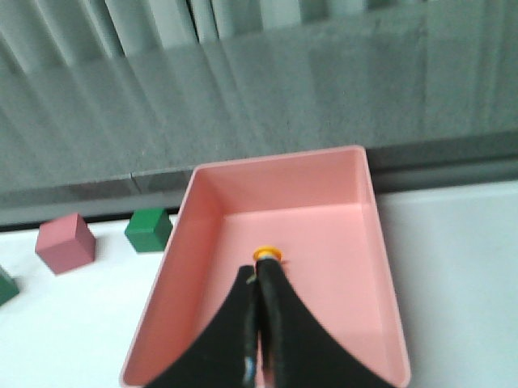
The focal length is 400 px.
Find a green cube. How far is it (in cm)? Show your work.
Position in the image: (148, 230)
Edge pixels: (148, 208), (148, 251)
Apparent span = 251 - 208 = 43 px
Actual span ≈ 6.4 cm
Depth = focal length × actual span / apparent span = 400 × 6.4 / 43 = 59.5 cm
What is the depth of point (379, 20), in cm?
92.8
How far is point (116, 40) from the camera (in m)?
1.101
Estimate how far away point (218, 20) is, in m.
1.026
